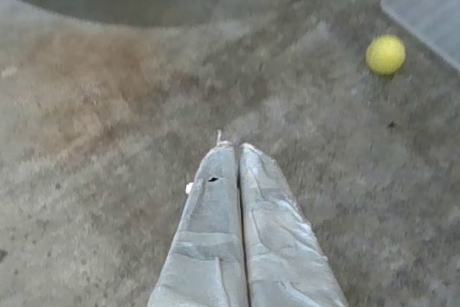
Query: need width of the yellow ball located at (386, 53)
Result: 6.7 cm.
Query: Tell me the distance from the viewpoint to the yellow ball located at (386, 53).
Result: 80.0 cm.
